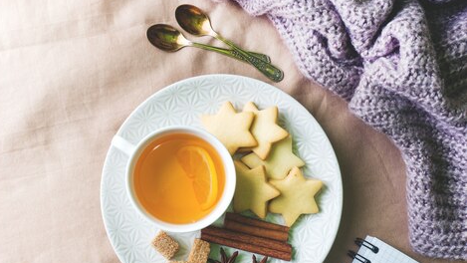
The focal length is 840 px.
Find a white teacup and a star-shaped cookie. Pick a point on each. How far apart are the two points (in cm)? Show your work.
White teacup: pixel (204, 137), depth ≈ 68.4 cm
Star-shaped cookie: pixel (295, 196), depth ≈ 69.6 cm
Difference across the image ≈ 8.9 cm
Depth difference = 69.6 - 68.4 = 1.2 cm
Distance = √(difference across the image² + depth difference²) = √(8.9² + 1.2²) = 9.0 cm
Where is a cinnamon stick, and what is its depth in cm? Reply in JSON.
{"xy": [247, 247], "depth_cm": 70.6}
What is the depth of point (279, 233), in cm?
70.3
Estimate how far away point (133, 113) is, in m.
0.708
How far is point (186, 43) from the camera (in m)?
0.732
